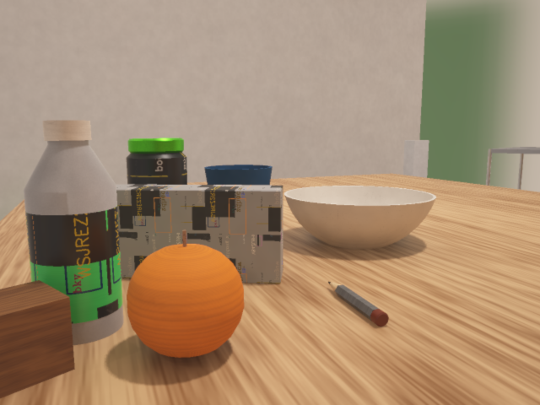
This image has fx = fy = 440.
What's the distance from my viewpoint to the cube at x=17, y=337?

~229 millimeters

I want to know how far the bottle at x=76, y=229 is from the camera.

~275 millimeters

Tell me how far into the scene the bowl at x=359, y=218 sits, measured from the camera.

~484 millimeters

What's the distance to the pencil at x=360, y=305 from the camera position?

~339 millimeters

the camera and the spot at x=56, y=298 less than 370 millimeters apart?

Yes

Tell me the distance from the viewpoint to the spot at x=211, y=176.

~561 millimeters

Tell me whether the spot at x=488, y=331 is closer to the camera than the spot at x=132, y=157.

Yes

depth from camera for the spot at x=50, y=307

~241 millimeters

